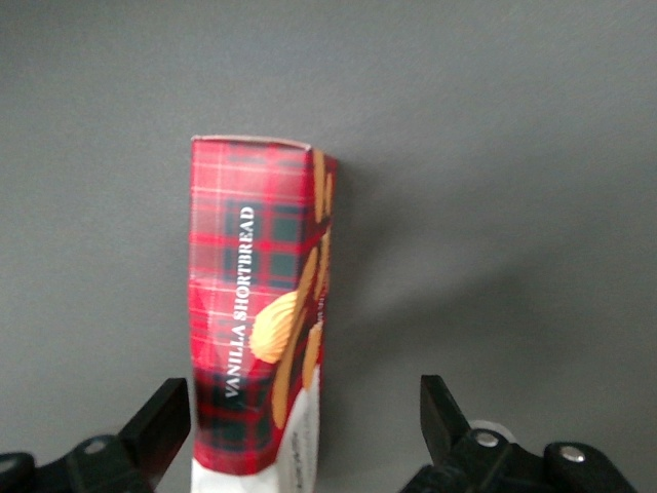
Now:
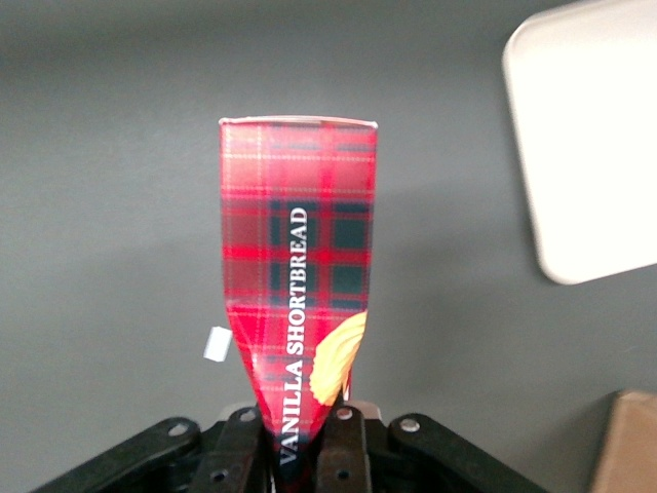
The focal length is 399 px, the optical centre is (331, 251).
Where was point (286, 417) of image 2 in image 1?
moved
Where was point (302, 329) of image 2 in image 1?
moved
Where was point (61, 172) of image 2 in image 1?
out of view
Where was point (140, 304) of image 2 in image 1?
[137, 334]
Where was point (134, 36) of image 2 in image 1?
out of view
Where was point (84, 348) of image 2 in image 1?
[77, 421]
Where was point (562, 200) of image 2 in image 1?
out of view
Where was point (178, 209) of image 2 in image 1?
[152, 161]
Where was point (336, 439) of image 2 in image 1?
on the gripper
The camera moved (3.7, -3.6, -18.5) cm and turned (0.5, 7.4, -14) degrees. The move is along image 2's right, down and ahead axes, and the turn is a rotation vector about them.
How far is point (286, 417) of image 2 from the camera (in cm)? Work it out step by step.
In image 1: it moved, so can't triangulate
Estimated depth ~ 10.8 cm
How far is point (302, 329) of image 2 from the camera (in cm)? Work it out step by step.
In image 1: it moved, so can't triangulate
Estimated depth ~ 10.7 cm
